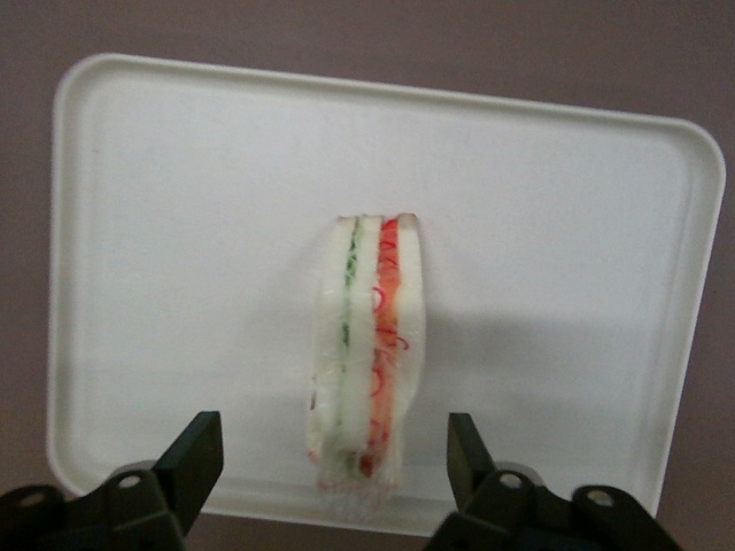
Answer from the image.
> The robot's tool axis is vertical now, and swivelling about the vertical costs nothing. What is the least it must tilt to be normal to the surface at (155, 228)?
0 deg
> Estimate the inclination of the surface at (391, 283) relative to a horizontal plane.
54 deg
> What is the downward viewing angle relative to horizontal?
84 deg
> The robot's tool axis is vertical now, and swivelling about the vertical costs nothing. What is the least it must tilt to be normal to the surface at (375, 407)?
5 deg
